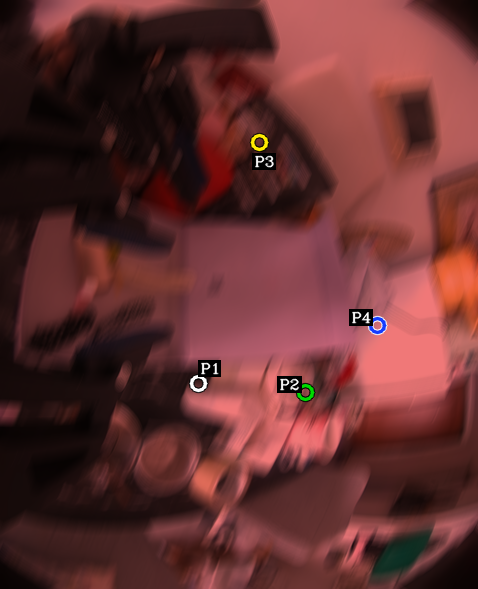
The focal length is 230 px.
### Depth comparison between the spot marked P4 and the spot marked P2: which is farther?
the spot marked P4

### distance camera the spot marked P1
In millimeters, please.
about 364mm

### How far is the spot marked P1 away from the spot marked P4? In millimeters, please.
about 721mm

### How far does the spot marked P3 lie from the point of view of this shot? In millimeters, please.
about 324mm

